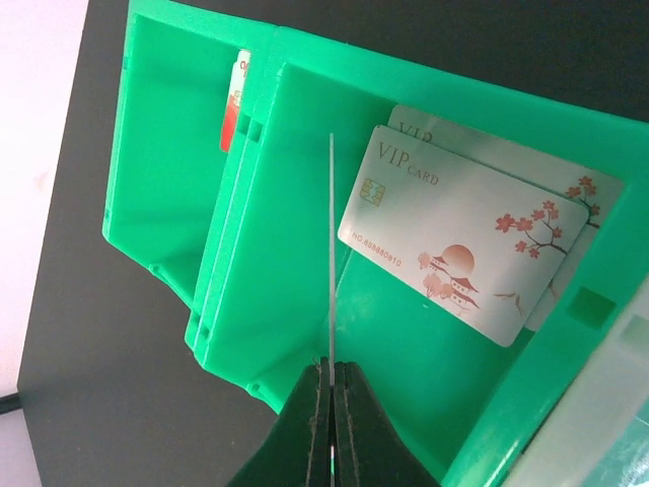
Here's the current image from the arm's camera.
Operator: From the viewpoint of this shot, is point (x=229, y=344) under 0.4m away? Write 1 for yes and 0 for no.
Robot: 1
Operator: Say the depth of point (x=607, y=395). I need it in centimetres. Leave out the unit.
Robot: 8
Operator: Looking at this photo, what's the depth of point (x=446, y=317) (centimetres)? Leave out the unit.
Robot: 18
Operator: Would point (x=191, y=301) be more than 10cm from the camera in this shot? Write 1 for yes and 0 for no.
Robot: 1
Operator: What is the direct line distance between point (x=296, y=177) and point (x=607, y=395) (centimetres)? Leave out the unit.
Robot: 12
